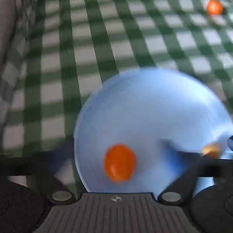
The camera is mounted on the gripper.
From the image, the width of the orange fruit at (121, 162) is estimated at 3.6 cm.
